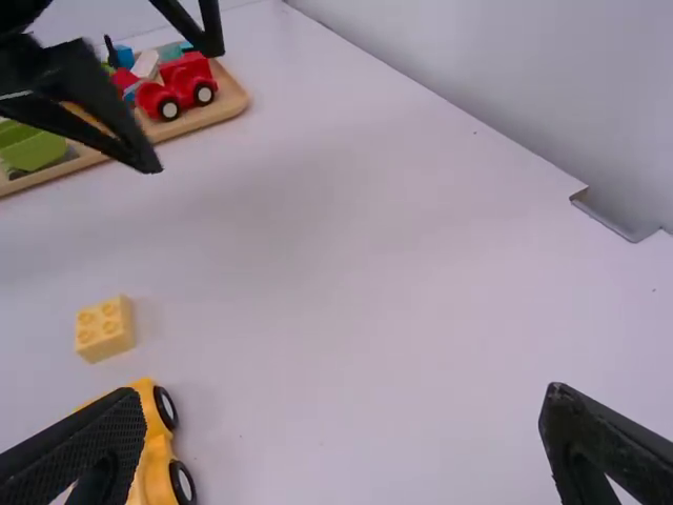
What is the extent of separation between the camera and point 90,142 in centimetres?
19.8

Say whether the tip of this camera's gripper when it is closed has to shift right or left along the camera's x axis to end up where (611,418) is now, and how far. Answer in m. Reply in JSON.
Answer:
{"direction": "right", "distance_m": 0.048}

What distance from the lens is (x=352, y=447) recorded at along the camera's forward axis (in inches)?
9.21

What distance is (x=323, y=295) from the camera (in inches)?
12.14

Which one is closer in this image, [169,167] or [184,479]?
[184,479]

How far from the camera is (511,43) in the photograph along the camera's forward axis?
0.402 meters

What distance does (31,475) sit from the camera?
62 mm

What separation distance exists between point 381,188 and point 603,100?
20.1 centimetres

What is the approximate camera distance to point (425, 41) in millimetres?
510

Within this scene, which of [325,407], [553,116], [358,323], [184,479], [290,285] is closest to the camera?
[184,479]

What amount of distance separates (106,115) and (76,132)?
0.104ft

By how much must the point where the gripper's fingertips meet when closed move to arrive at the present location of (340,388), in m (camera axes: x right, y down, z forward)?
(0.001, 0.047, 0.163)

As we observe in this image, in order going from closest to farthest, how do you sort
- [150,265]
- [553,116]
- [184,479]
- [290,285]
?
[184,479]
[290,285]
[150,265]
[553,116]

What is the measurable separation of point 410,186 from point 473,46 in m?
0.194

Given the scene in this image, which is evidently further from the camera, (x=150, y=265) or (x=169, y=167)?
(x=169, y=167)

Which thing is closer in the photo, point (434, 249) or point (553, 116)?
point (434, 249)

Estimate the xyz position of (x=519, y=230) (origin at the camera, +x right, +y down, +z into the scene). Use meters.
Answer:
(0.148, -0.022, 0.334)

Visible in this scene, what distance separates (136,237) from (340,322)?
0.210 m

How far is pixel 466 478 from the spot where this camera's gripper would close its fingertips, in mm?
163

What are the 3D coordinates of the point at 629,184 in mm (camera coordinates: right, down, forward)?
(253, -63, 354)

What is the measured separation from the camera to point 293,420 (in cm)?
24.7

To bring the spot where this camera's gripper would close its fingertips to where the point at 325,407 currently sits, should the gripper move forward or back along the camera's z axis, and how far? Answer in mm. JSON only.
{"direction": "forward", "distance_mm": 156}

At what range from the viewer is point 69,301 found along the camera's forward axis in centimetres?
32.6

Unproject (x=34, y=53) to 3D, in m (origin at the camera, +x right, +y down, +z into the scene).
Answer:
(-0.117, -0.079, 0.158)

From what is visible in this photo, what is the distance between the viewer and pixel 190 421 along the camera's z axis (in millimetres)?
252

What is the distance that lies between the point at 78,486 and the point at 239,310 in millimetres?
225

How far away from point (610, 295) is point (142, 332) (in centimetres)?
33.5
